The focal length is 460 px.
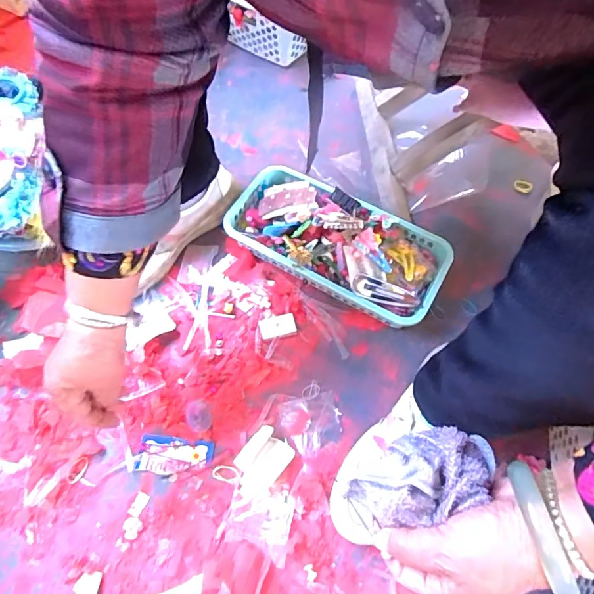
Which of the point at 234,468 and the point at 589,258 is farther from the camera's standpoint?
the point at 234,468

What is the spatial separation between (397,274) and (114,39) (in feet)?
1.24

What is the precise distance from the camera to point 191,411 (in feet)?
1.65

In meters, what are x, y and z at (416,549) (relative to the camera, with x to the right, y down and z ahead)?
(0.073, 0.156, 0.285)

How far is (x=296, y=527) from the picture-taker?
0.46m

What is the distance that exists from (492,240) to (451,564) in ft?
1.52

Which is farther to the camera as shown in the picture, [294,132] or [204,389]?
[294,132]

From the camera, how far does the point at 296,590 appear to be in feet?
1.43

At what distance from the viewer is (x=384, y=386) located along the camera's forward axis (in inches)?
20.86

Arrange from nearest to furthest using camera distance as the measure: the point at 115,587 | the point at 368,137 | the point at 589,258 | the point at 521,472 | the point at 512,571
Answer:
the point at 589,258, the point at 512,571, the point at 521,472, the point at 115,587, the point at 368,137

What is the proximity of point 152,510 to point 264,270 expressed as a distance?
29.8 cm

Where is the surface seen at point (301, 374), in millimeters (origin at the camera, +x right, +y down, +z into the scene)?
(5, 90, 531)

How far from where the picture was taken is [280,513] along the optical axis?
46.3 centimetres

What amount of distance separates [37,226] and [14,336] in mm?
144

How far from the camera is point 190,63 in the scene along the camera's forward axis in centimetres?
29.7

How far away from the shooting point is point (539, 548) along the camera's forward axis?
0.25 m

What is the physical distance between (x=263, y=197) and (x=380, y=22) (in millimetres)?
421

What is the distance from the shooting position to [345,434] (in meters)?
0.50

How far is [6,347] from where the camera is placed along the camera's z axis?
535 mm

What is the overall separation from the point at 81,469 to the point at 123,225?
0.29 meters

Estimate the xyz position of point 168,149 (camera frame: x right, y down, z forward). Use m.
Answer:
(-0.094, -0.108, 0.335)

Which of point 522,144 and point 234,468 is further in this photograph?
point 522,144

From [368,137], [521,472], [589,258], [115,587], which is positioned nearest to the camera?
[589,258]
